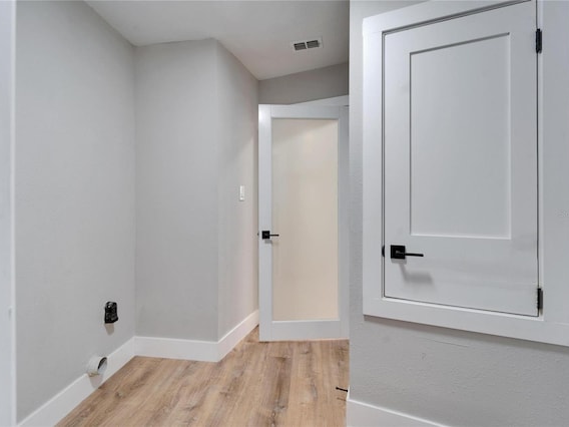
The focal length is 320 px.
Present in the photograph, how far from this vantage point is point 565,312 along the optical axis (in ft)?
4.25

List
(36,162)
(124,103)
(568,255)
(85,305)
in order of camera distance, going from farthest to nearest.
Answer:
(124,103), (85,305), (36,162), (568,255)

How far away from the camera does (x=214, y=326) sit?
93.5 inches

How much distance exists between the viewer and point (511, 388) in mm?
1401

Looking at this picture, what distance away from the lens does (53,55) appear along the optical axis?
1696 millimetres

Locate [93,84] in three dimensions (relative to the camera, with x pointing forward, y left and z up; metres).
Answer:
(2.00, 1.21, 0.81)

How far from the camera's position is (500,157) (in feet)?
4.62

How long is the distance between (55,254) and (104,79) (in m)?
1.18

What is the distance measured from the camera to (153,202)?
2432 millimetres

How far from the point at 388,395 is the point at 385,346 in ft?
0.78

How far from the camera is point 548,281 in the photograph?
132 centimetres

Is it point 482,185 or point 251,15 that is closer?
point 482,185

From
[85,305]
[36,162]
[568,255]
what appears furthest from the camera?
[85,305]

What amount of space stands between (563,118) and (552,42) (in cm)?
30

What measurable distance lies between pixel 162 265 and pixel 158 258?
0.06 m

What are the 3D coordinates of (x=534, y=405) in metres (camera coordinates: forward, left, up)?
(1.36, -1.03, -0.79)

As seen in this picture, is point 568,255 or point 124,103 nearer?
point 568,255

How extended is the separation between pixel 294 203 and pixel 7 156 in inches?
99.6

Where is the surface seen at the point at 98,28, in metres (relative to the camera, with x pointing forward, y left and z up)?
(2.05, 1.20, 1.19)

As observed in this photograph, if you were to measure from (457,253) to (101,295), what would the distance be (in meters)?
2.09

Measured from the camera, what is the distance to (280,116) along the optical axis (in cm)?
277

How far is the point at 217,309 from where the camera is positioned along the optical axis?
2384 mm

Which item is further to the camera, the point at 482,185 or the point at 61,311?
the point at 61,311
